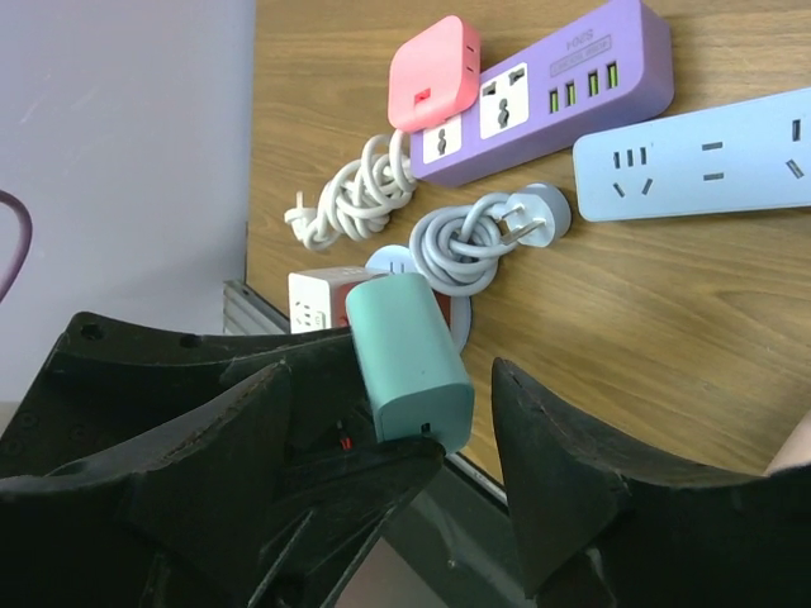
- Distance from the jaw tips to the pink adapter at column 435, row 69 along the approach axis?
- Around 21.7 cm to go.
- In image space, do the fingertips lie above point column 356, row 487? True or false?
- True.
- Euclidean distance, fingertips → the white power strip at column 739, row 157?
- That's about 16.9 cm.
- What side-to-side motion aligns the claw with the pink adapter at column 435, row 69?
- About 2.2 cm right.
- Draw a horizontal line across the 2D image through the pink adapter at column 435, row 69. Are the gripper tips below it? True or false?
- True.
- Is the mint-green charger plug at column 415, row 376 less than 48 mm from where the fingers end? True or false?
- True.
